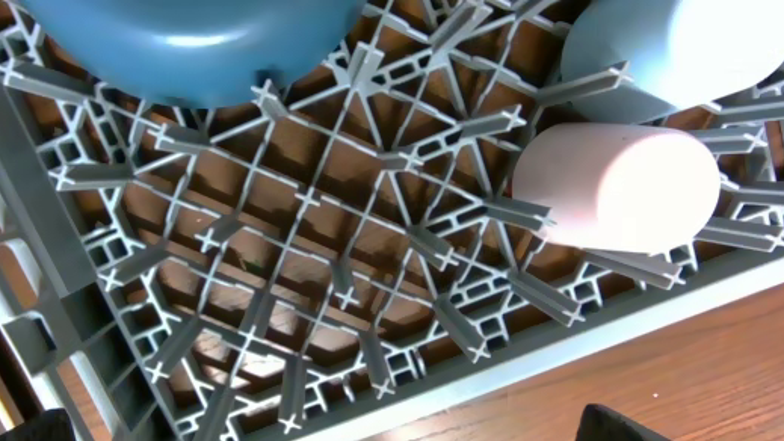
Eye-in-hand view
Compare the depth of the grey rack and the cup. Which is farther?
The grey rack.
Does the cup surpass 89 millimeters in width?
No.
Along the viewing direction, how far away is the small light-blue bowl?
About 217 millimeters.
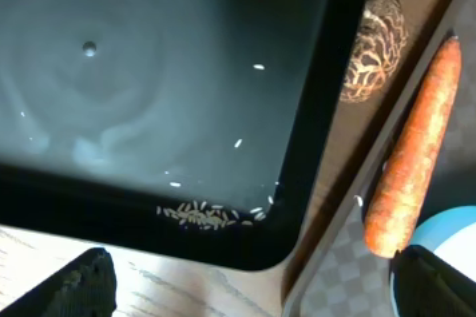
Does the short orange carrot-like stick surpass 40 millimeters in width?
No.
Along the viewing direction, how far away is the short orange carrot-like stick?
About 254 millimeters.
